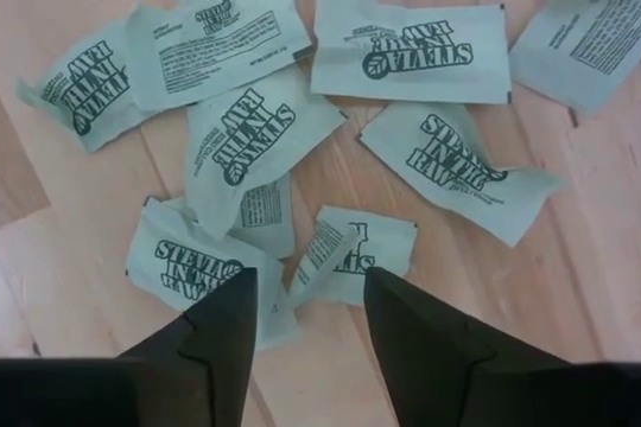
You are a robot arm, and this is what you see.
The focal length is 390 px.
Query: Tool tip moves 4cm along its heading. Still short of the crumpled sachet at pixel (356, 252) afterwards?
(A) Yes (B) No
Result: B
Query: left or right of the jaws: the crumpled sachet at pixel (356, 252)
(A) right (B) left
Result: A
